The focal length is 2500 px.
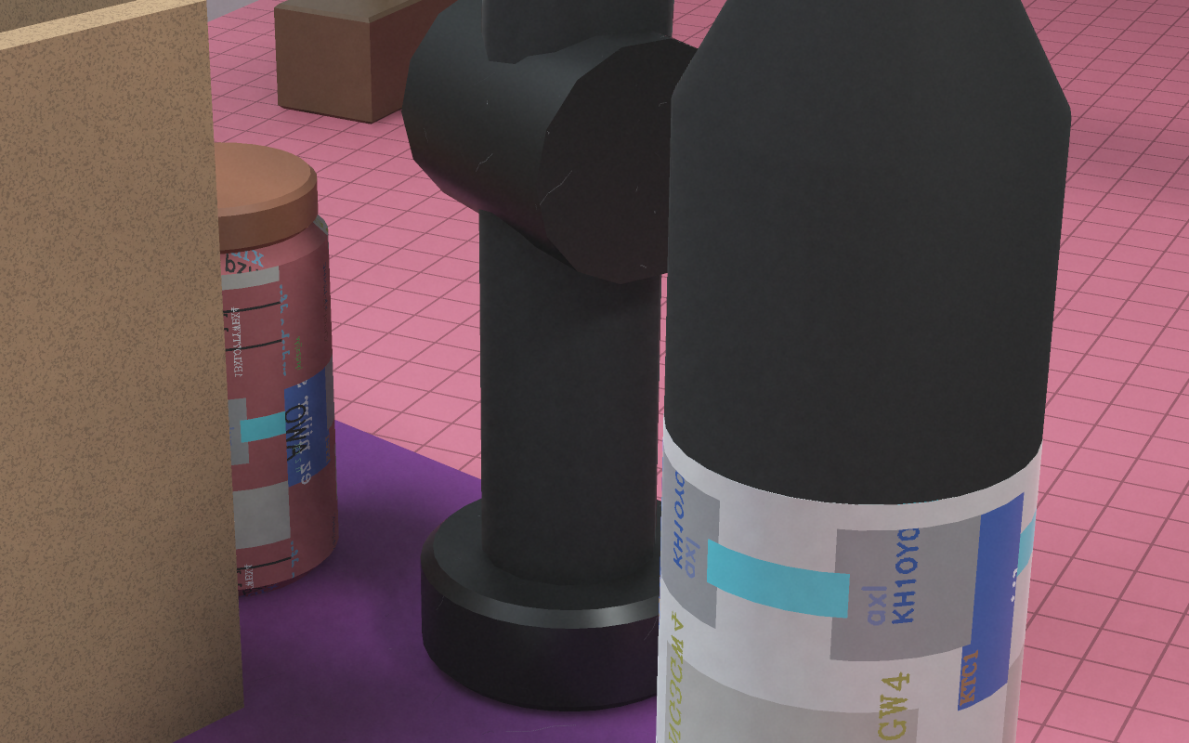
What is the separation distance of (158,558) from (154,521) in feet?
0.040

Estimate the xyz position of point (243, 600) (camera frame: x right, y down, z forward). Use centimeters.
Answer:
(-11.5, 7.5, 82.0)

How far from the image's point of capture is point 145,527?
70.8cm

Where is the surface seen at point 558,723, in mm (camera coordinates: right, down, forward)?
(-11, 106, 752)

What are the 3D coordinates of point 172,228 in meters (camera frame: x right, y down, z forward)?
(-0.116, -0.039, 0.684)

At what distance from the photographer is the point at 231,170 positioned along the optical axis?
0.799 meters

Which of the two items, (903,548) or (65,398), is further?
(65,398)

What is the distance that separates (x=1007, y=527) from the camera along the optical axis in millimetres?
563

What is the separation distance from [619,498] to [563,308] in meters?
0.066

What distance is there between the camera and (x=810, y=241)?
1.715 feet

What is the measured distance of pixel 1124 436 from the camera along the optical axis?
3.101 ft

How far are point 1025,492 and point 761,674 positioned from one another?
0.073 meters

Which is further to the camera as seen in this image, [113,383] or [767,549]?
[113,383]

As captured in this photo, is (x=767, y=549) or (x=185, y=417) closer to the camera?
(x=767, y=549)

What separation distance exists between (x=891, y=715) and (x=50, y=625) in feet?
0.825

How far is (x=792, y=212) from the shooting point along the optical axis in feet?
1.712

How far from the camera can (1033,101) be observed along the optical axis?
0.528 metres

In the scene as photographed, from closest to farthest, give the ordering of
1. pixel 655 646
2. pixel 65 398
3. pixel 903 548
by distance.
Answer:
1. pixel 903 548
2. pixel 65 398
3. pixel 655 646

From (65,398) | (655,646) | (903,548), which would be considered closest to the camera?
(903,548)

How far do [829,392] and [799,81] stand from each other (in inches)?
2.64

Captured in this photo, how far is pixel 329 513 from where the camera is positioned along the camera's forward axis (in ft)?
2.728

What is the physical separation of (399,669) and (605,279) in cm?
15.4

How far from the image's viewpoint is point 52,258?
656mm
